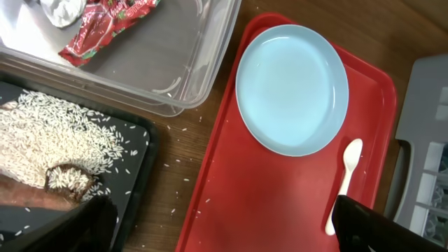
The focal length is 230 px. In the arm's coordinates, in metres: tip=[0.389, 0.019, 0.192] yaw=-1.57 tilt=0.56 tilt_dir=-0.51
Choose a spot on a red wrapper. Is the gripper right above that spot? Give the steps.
Red wrapper: at (110, 15)
Where the gripper would land: (176, 157)
Gap right in the image ≈ -0.077 m
Gap up in the image ≈ 0.161 m
Image right, in the arm's axes = (cos(yaw), sin(yaw)) = (cos(-1.57), sin(-1.57)) = (0.001, -1.000)
Image up, in the arm's axes = (-sin(yaw), cos(yaw)) = (1.000, 0.001)
Move = gap right * image right + gap up * image up = -0.077 * (0.001, -1.000) + 0.161 * (1.000, 0.001) = (0.161, 0.077) m
Goal = tip + move = (0.389, 0.019) + (0.161, 0.077) = (0.550, 0.096) m
Length of the move = sqrt(0.161^2 + 0.077^2) = 0.178 m
Lined up (within 0.02 m)? 0.178 >= 0.02, so no
